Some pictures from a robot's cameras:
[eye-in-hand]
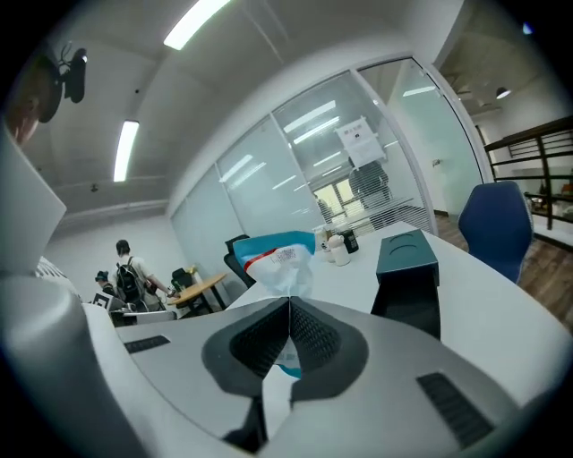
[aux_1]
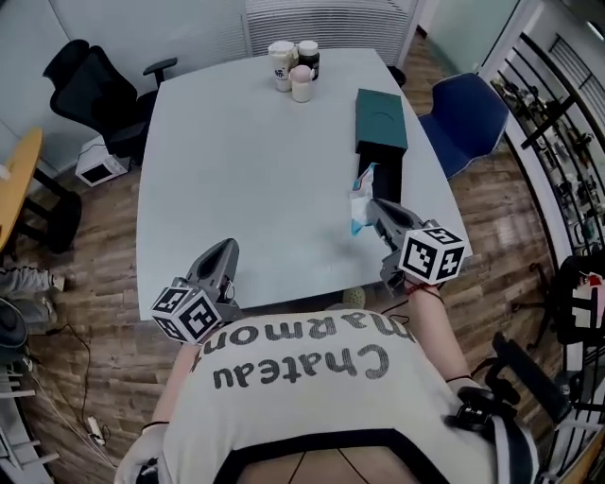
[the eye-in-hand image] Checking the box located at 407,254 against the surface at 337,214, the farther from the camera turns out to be the surface at 337,214.
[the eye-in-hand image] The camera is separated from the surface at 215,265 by 2.31 meters.
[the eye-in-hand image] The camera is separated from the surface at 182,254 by 2.81 meters.
